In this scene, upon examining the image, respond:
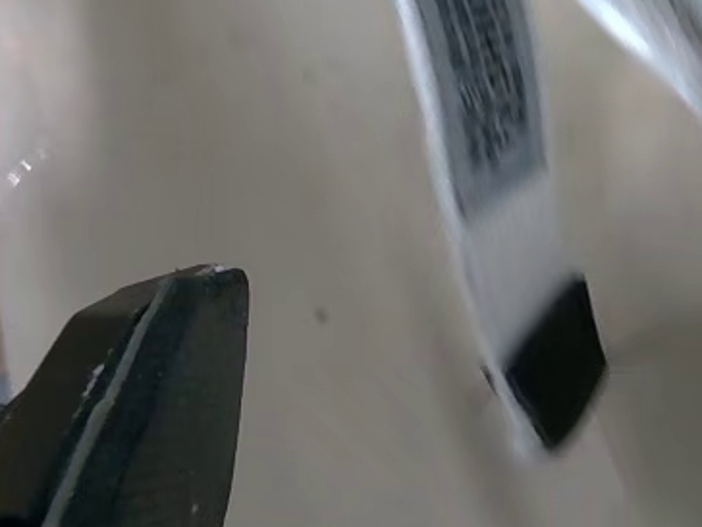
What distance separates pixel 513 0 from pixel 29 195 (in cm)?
15.8

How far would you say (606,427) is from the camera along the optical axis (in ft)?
0.366

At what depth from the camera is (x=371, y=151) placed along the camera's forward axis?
15.1 cm

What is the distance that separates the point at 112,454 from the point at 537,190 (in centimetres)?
7.3

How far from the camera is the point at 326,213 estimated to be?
0.499 feet

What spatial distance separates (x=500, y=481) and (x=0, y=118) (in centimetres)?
18.9

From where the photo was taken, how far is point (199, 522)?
8.1 cm

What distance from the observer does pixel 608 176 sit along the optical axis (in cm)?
12.3

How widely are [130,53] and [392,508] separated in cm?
14.7

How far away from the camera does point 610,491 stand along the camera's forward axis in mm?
109

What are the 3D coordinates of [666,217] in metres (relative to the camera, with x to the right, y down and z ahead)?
(0.050, -0.007, 0.116)

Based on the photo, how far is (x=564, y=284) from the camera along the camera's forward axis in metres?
0.115

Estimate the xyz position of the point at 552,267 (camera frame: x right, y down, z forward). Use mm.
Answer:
(31, 1, 114)

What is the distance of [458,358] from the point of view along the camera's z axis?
128mm

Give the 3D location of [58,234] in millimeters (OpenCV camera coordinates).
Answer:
(-74, -8, 202)

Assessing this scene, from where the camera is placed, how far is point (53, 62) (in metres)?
0.231
